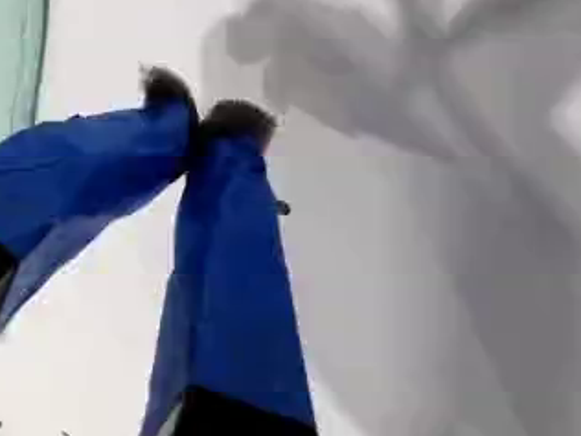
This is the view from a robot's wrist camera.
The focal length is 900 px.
Input: Depth to the spot at (361, 124), please. In centimeters, please.
Output: Around 15.7 centimetres.
Input: Work out how far the spot at (539, 80) is from the camera's viewpoint. In centimeters, please.
Output: Its depth is about 13.5 centimetres.
Input: If I drew a straight line from the spot at (539, 80) to the spot at (68, 311), how long would it be? In centimeters, please.
Output: About 15.6 centimetres apart.
